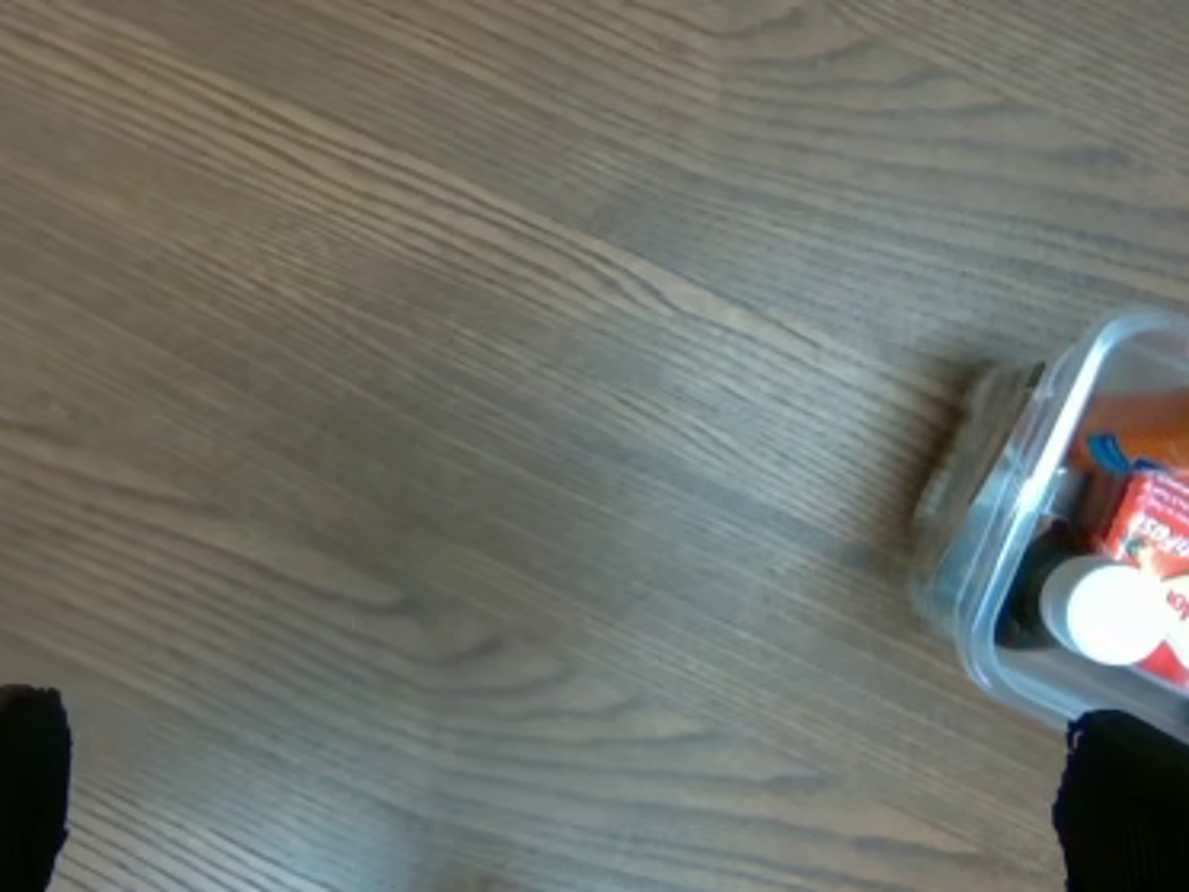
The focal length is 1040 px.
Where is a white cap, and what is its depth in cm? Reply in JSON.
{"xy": [1107, 612], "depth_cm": 30.5}
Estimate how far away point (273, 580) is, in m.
0.417
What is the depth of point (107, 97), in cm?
42.3
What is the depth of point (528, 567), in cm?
41.8
